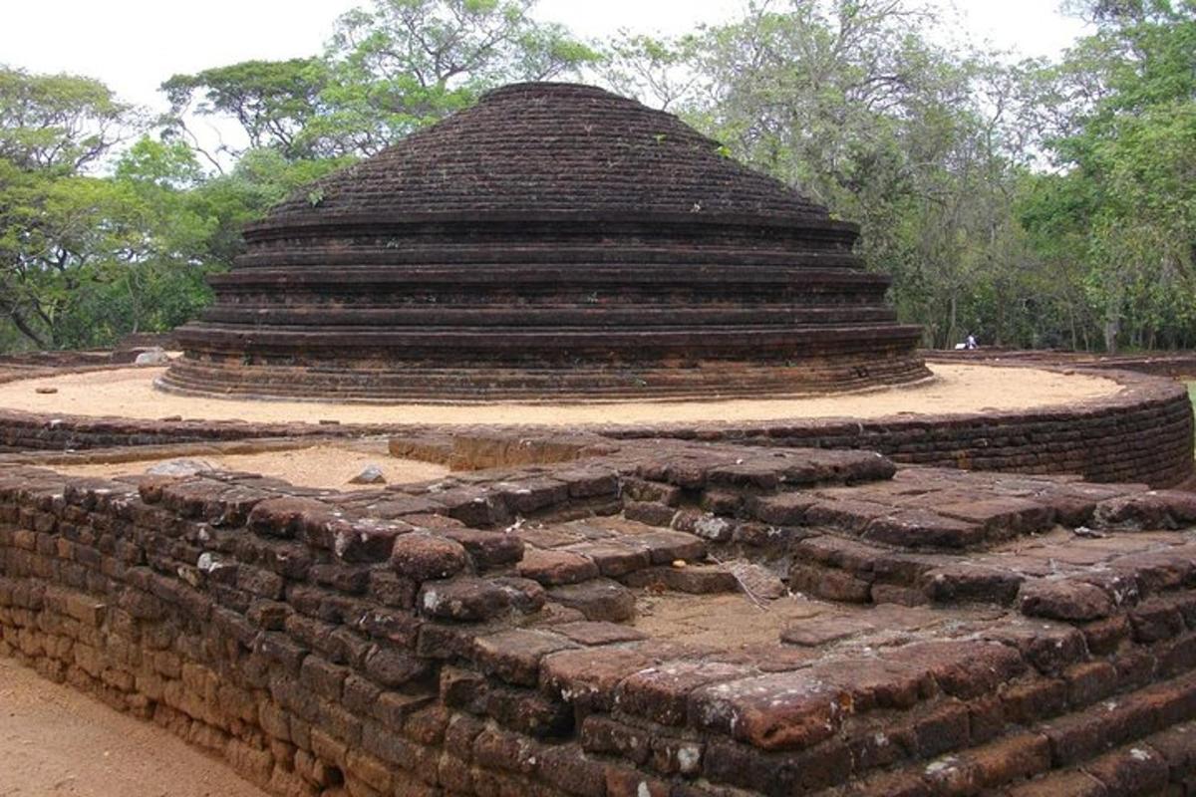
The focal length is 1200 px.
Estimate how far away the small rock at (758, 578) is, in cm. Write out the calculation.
Endpoints: (724, 562), (786, 595)
Actual size ≈ 24.1 cm
Size in the image = √((786 − 724)² + (595 − 562)²) = 70 px
Depth = focal length × actual size / size in the image = 1200 × 24.1 / 70 = 413.1 cm
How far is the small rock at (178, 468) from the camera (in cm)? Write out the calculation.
Endpoints: (145, 471), (217, 466)
Actual size ≈ 37.6 cm
Size in the image = √((217 − 145)² + (471 − 466)²) = 72 px
Depth = focal length × actual size / size in the image = 1200 × 37.6 / 72 = 626.7 cm
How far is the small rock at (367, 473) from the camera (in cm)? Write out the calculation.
Endpoints: (347, 481), (386, 480)
Actual size ≈ 20.9 cm
Size in the image = √((386 − 347)² + (481 − 480)²) = 39 px
Depth = focal length × actual size / size in the image = 1200 × 20.9 / 39 = 643.1 cm
